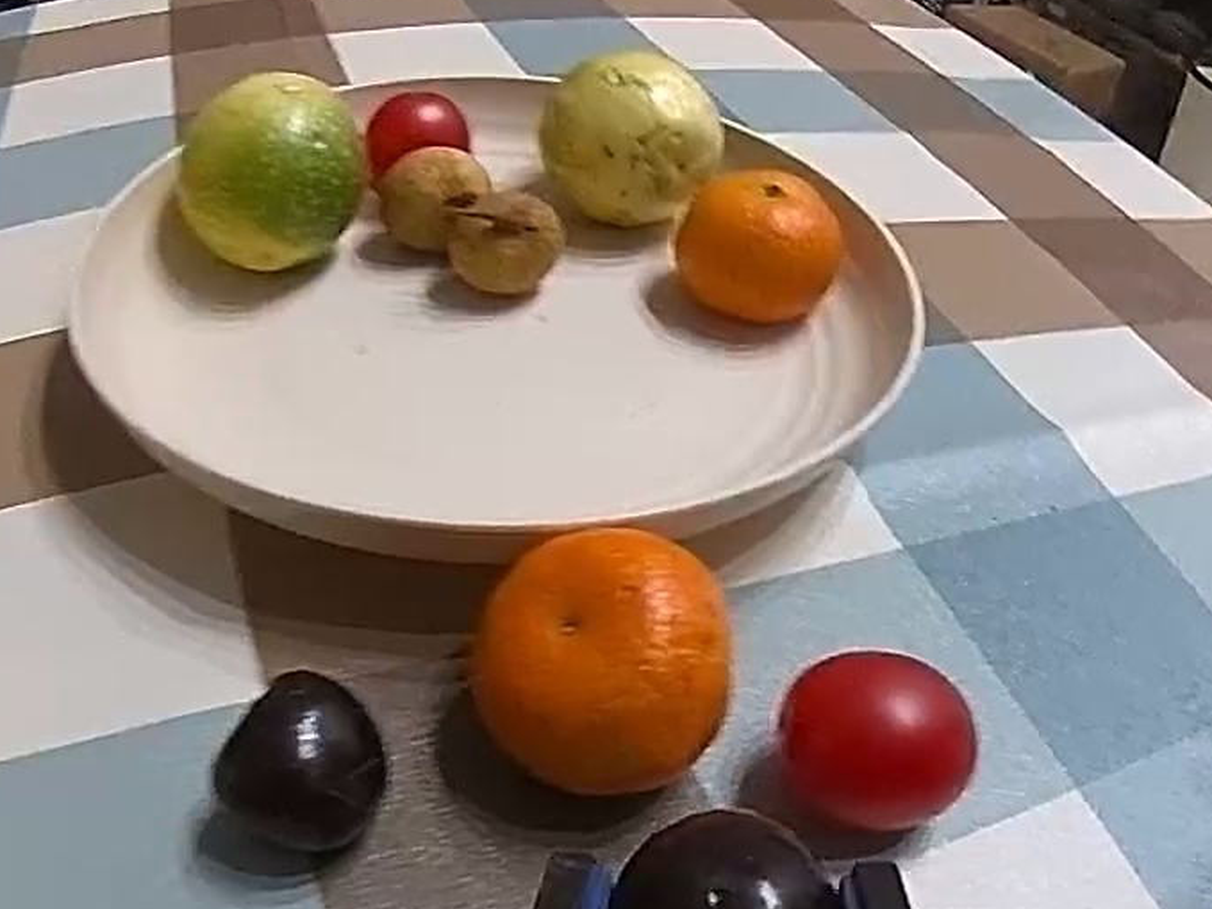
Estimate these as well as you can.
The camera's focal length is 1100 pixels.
After trading the spots of the green-yellow fruit located at (272, 159) and the red tomato located at (877, 740), which way would the red tomato located at (877, 740) have moved in the picture, right or left?
=> left
In a horizontally flipped print of this photo, which half, right or left, should you tell a friend to check for the red tomato located at (877, 740)?
=> left
Of left or right, which half of the picture contains the part of the cream plate located at (361, 402)?
=> left
